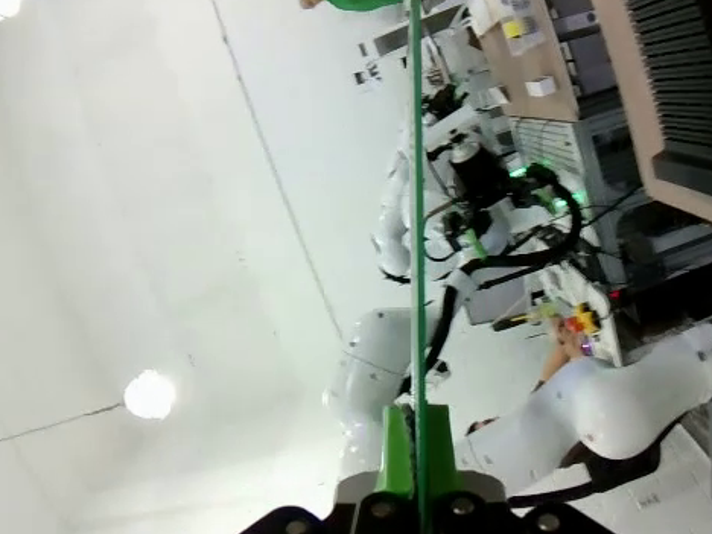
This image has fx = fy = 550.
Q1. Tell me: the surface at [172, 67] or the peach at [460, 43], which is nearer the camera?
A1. Can't see any peach.

Q2. Point to the black ribbed slotted rack.
A2. [671, 43]

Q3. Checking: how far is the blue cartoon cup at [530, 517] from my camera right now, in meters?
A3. Not in frame.

Q4. Distance of the surface at [219, 305] from the lens, in meters?
A4. 5.51

